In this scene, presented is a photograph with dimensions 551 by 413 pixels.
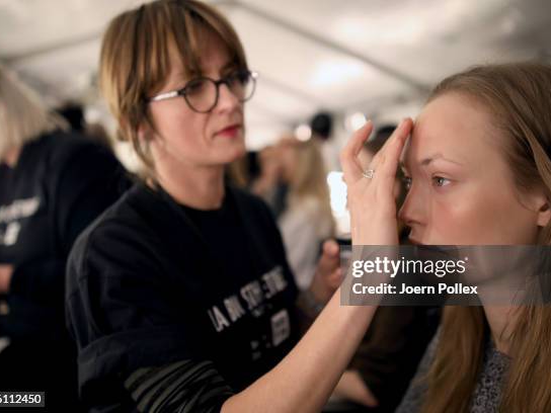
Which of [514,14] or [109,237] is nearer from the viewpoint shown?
[109,237]

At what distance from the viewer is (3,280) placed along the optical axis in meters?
1.04

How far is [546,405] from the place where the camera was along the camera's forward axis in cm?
57

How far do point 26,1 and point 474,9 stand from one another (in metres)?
2.38

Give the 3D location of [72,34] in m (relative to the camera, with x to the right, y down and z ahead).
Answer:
(-1.35, -1.14, 2.94)

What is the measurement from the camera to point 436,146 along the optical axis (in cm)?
59

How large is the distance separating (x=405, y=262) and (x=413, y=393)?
1.45ft

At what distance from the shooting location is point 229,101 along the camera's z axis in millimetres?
789

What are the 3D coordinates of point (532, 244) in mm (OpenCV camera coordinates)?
(365, 54, 616)

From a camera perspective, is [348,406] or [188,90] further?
[348,406]

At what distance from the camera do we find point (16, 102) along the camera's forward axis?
117cm

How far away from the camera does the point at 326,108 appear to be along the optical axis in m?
5.41

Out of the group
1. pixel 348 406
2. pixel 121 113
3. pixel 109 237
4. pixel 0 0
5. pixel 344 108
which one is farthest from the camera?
pixel 344 108

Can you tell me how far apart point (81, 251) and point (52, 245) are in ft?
1.48

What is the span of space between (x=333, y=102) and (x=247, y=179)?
259 centimetres

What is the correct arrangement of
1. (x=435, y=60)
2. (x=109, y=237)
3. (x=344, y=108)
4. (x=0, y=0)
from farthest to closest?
(x=344, y=108) → (x=435, y=60) → (x=0, y=0) → (x=109, y=237)

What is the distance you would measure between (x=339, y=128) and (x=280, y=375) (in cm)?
530

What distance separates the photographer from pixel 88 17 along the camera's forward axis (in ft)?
8.92

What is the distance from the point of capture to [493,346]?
74cm

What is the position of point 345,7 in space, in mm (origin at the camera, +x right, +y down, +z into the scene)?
(445, -1257, 2765)

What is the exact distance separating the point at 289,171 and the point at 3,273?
1.73 meters

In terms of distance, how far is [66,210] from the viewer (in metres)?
1.03

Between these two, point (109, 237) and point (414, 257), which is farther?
point (109, 237)
